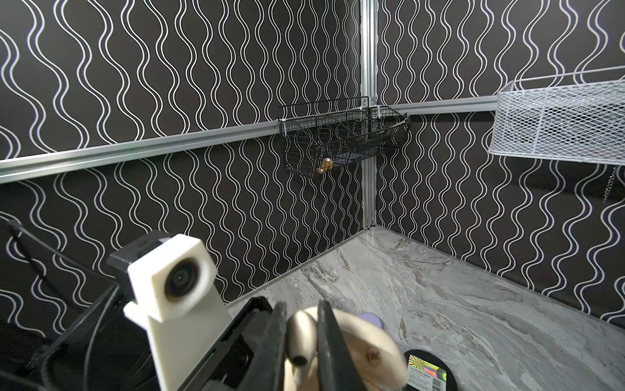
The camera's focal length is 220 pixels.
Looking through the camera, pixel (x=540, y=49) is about 44 centimeters away.
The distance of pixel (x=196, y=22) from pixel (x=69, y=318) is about 59 centimeters.
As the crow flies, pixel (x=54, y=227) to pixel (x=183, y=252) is 46 centimeters.
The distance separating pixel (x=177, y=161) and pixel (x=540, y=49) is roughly 77 centimeters.
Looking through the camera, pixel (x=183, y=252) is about 11 centimeters away.
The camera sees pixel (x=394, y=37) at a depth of 66 centimeters.
